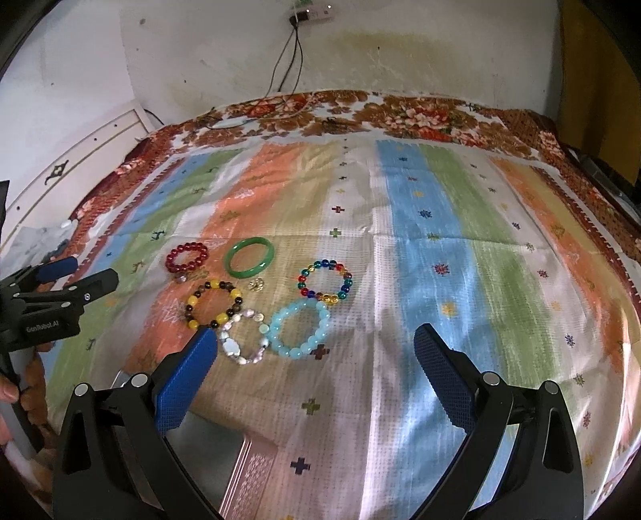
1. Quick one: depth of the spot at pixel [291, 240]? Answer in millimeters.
348 mm.
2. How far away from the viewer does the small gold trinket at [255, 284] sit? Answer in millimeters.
302 mm.
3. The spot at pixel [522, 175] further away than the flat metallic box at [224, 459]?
Yes.
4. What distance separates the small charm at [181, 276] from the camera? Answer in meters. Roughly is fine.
0.32 m.
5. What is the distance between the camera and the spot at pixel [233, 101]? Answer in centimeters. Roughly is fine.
90 cm.
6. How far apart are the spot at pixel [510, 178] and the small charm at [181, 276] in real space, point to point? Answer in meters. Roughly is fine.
0.73 m.
